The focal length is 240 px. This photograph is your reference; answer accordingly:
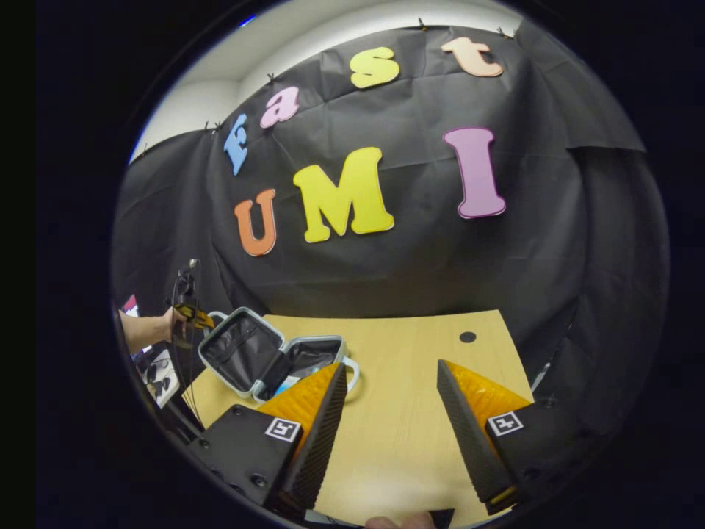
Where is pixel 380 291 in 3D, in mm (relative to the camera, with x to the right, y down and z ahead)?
(111, 117, 935)

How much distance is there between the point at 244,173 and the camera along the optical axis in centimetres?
107.1

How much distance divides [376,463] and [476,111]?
1179mm

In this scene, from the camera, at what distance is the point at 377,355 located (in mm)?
740

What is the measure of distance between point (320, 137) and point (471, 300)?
3.035ft

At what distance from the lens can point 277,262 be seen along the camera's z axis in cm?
110.9

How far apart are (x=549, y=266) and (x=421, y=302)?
20.91 inches

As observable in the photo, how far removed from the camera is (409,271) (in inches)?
34.06

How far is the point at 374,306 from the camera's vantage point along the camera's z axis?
969 millimetres

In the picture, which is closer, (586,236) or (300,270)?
(586,236)

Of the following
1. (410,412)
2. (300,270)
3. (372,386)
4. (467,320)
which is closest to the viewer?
(410,412)

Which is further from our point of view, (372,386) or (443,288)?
(443,288)

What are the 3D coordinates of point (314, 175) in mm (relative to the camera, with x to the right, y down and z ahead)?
(-154, -395, 879)

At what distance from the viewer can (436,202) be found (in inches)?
29.56

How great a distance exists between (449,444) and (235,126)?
170.1 cm

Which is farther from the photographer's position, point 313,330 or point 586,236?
point 313,330

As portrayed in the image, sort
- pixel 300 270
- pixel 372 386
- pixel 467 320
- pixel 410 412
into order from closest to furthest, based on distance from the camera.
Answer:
pixel 410 412
pixel 372 386
pixel 467 320
pixel 300 270

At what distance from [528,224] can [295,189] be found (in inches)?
35.66

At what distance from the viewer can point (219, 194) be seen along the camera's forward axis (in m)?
1.172

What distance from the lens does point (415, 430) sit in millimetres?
407

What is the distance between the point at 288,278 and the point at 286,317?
248mm

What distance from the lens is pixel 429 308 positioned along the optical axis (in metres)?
0.890

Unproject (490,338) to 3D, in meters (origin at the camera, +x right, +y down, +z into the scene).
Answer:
(0.445, 0.266, 0.655)
